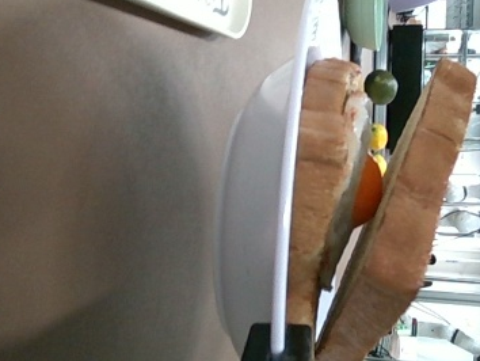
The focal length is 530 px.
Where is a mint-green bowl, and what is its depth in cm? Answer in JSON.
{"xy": [366, 15], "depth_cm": 83.8}
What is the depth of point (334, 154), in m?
0.16
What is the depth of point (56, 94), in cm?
19.1
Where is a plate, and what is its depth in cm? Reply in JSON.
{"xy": [255, 205], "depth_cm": 15.7}
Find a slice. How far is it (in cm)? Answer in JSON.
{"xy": [384, 276], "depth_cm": 15.6}
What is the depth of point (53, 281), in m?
0.19
